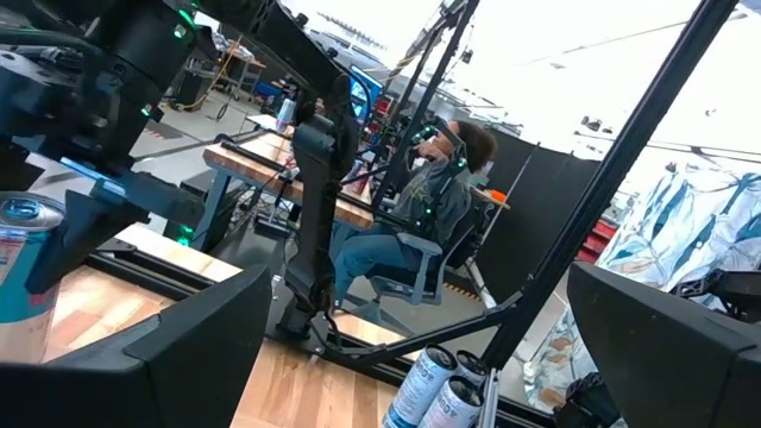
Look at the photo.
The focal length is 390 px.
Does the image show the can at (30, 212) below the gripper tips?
No
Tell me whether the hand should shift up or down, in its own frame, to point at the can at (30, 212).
Down
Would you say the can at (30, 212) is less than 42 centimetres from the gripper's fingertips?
Yes
